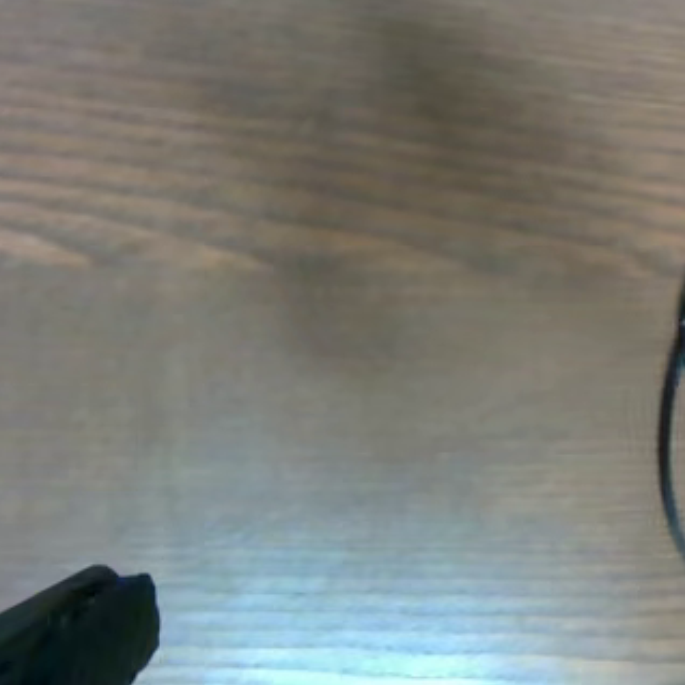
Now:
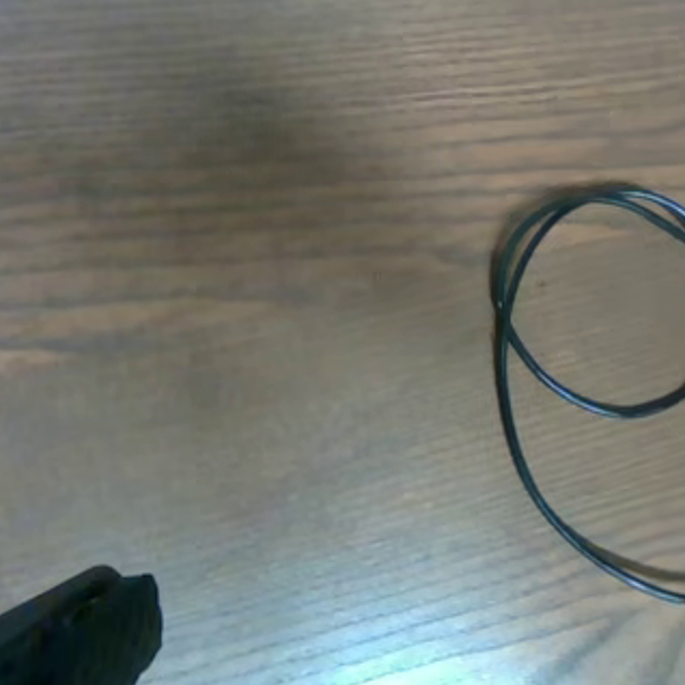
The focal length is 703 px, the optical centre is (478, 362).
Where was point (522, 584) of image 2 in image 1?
[638, 604]
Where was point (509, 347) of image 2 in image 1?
[683, 367]
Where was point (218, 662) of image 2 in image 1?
[337, 592]
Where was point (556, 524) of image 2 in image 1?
out of view
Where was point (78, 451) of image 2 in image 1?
[261, 359]
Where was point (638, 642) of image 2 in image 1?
out of view
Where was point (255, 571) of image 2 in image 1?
[390, 517]
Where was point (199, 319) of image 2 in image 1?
[396, 264]
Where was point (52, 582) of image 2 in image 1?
[211, 474]
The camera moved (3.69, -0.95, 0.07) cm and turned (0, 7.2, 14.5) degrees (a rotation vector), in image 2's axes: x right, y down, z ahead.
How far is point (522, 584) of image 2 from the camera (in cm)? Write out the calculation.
In image 1: (638, 604)
Lens distortion: small
With the camera's turn undone = (638, 604) rotated by (0, -7.2, -14.5) degrees = (602, 562)
Shift in x = 602 - 522 = 80 px
Pixels from centre = 602 - 478 = 124 px
Depth = (focal length * move right - pixels from centre * move ahead) / shift = (703 * 3.69 - 124 * 0.07) / 80 = (2594.07 - 8.68) / 80 = 2585.39 / 80 = 32.3 cm
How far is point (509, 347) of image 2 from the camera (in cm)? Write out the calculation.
In image 1: (683, 367)
Lens distortion: small
With the camera's turn undone = (683, 367) rotated by (0, -7.2, -14.5) degrees = (586, 328)
Shift in x = 586 - 509 = 77 px
Pixels from centre = 586 - 478 = 108 px
Depth = (focal length * move right - pixels from centre * move ahead) / shift = (703 * 3.69 - 108 * 0.07) / 77 = (2594.07 - 7.56) / 77 = 2586.51 / 77 = 33.6 cm
